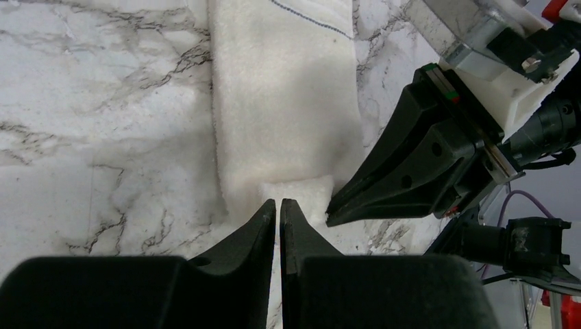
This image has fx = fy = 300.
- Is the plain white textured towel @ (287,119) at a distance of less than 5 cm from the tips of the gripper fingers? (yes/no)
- no
